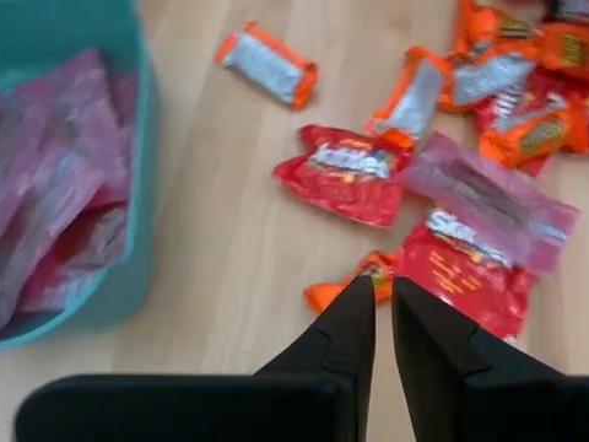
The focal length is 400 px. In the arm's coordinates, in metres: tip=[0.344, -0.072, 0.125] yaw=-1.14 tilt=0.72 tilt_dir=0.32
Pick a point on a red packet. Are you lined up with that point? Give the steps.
Red packet: pixel (340, 176)
Where the gripper would land if it went straight down: (350, 338)
Gap right in the picture ≈ -0.008 m
Gap up in the picture ≈ 0.097 m
Picture right, in the arm's axes = (cos(yaw), sin(yaw)) = (cos(-1.14), sin(-1.14)) = (0.418, -0.909)
Picture up, in the arm's axes = (-sin(yaw), cos(yaw)) = (0.909, 0.418)
Move = gap right · picture right + gap up · picture up = -0.008 · (0.418, -0.909) + 0.097 · (0.909, 0.418) = (0.085, 0.048) m
Goal = tip + move = (0.344, -0.072) + (0.085, 0.048) = (0.429, -0.024) m
Distance to move = √(0.085² + 0.048²) = 0.098 m
Lined up (within 0.02 m)? 0.098 ≥ 0.02, so no
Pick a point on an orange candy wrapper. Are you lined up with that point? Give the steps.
Orange candy wrapper: pixel (253, 53)
Where the gripper would land if it went straight down: (350, 338)
Gap right in the picture ≈ -0.069 m
Gap up in the picture ≈ 0.186 m
Picture right, in the arm's axes = (cos(yaw), sin(yaw)) = (cos(-1.14), sin(-1.14)) = (0.418, -0.909)
Picture up, in the arm's axes = (-sin(yaw), cos(yaw)) = (0.909, 0.418)
Move = gap right · picture right + gap up · picture up = -0.069 · (0.418, -0.909) + 0.186 · (0.909, 0.418) = (0.140, 0.140) m
Goal = tip + move = (0.344, -0.072) + (0.140, 0.140) = (0.484, 0.068) m
Distance to move = √(0.140² + 0.140²) = 0.198 m
Lined up (within 0.02 m)? 0.198 ≥ 0.02, so no
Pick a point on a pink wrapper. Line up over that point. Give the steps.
Pink wrapper: pixel (523, 221)
Where the gripper would land if it went straight down: (350, 338)
Gap right in the picture ≈ 0.110 m
Gap up in the picture ≈ 0.071 m
Picture right, in the arm's axes = (cos(yaw), sin(yaw)) = (cos(-1.14), sin(-1.14)) = (0.418, -0.909)
Picture up, in the arm's axes = (-sin(yaw), cos(yaw)) = (0.909, 0.418)
Move = gap right · picture right + gap up · picture up = 0.110 · (0.418, -0.909) + 0.071 · (0.909, 0.418) = (0.111, -0.070) m
Goal = tip + move = (0.344, -0.072) + (0.111, -0.070) = (0.455, -0.142) m
Distance to move = √(0.111² + (-0.070)²) = 0.131 m
Lined up before moving (within 0.02 m)? 0.131 ≥ 0.02, so no
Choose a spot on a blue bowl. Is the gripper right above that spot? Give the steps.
Blue bowl: pixel (19, 34)
Where the gripper would land if it went straight down: (350, 338)
Gap right in the picture ≈ -0.209 m
Gap up in the picture ≈ 0.177 m
Picture right, in the arm's axes = (cos(yaw), sin(yaw)) = (cos(-1.14), sin(-1.14)) = (0.418, -0.909)
Picture up, in the arm's axes = (-sin(yaw), cos(yaw)) = (0.909, 0.418)
Move = gap right · picture right + gap up · picture up = -0.209 · (0.418, -0.909) + 0.177 · (0.909, 0.418) = (0.074, 0.264) m
Goal = tip + move = (0.344, -0.072) + (0.074, 0.264) = (0.418, 0.192) m
Distance to move = √(0.074² + 0.264²) = 0.274 m
Lined up (within 0.02 m)? 0.274 ≥ 0.02, so no
